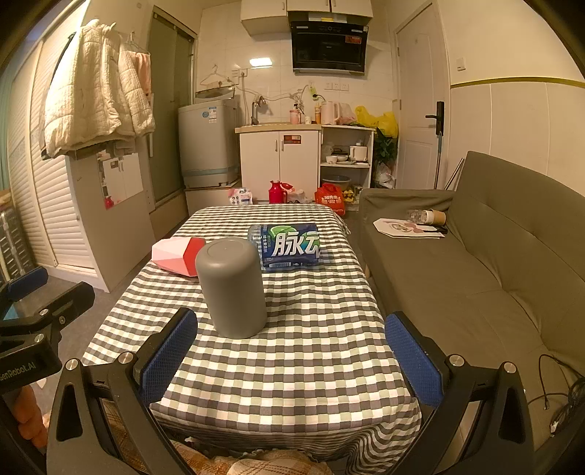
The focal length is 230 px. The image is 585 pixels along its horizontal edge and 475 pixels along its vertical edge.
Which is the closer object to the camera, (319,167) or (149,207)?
(149,207)

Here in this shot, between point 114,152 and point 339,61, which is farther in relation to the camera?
point 339,61

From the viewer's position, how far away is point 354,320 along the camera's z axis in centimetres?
26.1

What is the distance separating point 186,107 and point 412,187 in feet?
6.910

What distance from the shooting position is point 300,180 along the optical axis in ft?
6.423

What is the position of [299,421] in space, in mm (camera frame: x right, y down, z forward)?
(6, 156, 154)

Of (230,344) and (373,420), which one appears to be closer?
(373,420)

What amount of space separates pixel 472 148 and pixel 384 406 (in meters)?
1.337

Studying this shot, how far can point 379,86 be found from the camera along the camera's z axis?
1788 millimetres

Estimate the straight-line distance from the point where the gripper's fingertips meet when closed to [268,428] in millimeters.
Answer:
127

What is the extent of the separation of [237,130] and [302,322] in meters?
1.925

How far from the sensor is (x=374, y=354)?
213mm

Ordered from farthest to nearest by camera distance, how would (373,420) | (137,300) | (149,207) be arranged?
(149,207) > (137,300) > (373,420)

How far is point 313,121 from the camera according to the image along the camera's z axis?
1894 millimetres

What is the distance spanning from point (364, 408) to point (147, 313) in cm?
30.1

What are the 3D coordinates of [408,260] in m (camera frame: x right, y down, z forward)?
(0.433, 0.056, 0.759)

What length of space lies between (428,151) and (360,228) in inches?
37.44

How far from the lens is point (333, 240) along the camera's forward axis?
18.01 inches

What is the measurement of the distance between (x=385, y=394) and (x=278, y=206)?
557 mm

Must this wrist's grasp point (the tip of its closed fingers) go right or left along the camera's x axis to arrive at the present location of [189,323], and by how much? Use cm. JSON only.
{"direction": "left", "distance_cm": 5.0}

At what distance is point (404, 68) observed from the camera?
1442mm

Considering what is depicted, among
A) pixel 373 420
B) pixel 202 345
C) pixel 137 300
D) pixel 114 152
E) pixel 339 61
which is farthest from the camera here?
pixel 339 61

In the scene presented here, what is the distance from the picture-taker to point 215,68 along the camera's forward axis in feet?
5.858

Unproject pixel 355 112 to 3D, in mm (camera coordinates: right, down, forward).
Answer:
(630, -1315, 1897)

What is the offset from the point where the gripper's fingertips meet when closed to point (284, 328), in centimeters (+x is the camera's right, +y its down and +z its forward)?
(-1.1, 6.3, 12.8)

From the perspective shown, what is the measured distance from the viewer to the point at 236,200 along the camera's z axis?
193.6cm

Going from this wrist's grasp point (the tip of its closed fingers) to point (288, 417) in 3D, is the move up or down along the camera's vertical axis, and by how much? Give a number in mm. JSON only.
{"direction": "down", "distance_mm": 117}
